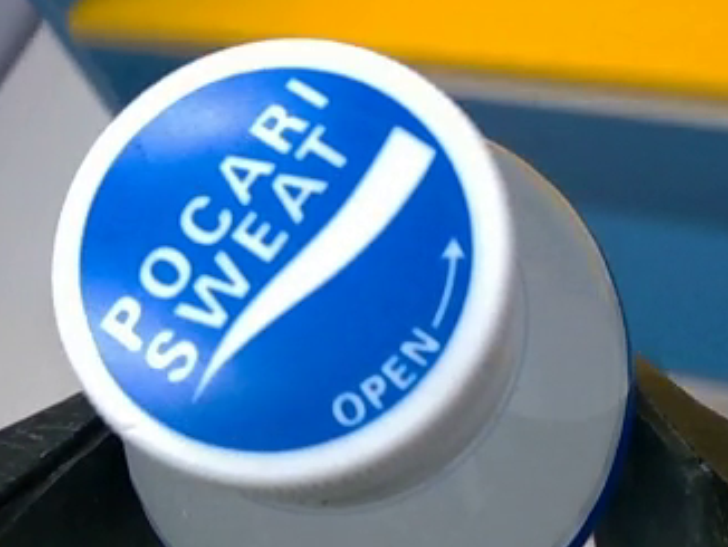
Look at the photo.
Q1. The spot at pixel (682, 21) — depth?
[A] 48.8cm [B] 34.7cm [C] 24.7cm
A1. B

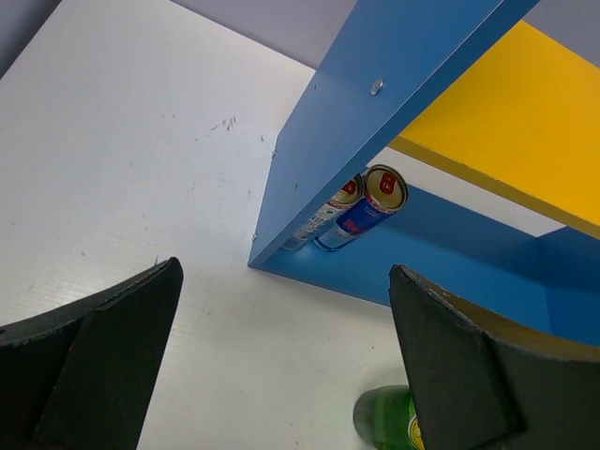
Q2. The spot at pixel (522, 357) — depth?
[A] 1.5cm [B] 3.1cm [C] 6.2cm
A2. C

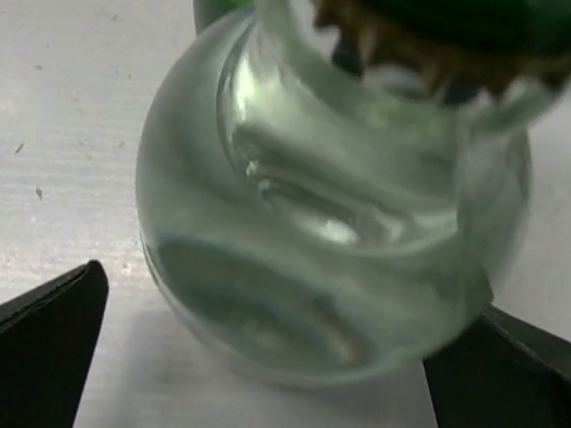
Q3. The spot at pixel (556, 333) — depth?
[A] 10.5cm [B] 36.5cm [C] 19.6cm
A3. C

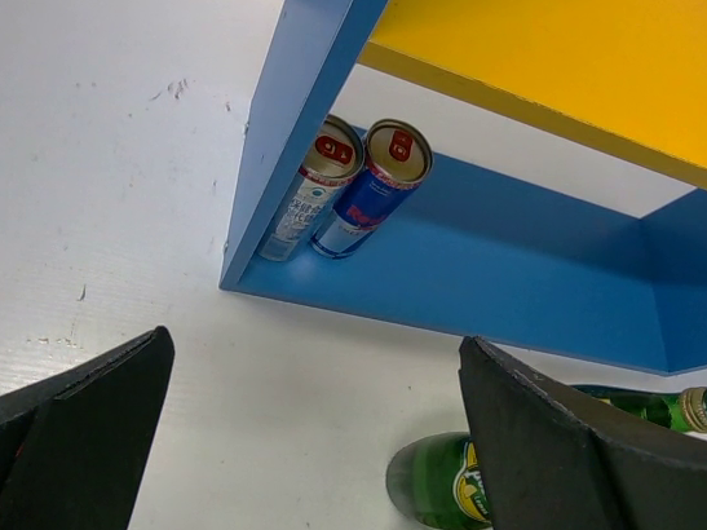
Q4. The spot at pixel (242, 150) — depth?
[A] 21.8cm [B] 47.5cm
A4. B

